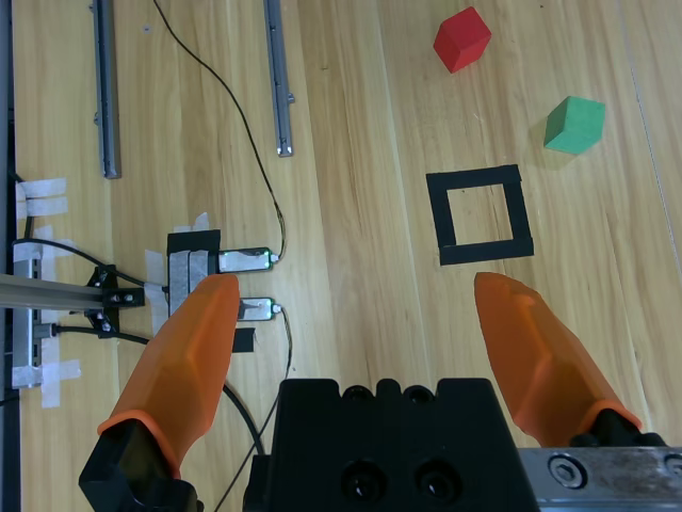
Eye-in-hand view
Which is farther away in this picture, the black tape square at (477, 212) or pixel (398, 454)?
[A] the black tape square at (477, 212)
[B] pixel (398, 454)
[A] the black tape square at (477, 212)
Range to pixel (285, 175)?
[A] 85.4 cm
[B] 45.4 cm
[B] 45.4 cm
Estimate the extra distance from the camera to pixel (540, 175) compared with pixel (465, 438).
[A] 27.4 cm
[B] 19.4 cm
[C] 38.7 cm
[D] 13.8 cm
[C] 38.7 cm
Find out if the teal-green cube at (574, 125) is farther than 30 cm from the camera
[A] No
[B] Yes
[B] Yes
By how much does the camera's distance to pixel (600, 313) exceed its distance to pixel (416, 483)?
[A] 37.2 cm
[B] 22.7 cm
[A] 37.2 cm
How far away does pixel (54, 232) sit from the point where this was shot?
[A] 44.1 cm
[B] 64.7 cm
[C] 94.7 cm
[A] 44.1 cm
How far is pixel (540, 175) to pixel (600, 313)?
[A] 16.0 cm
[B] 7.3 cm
[A] 16.0 cm
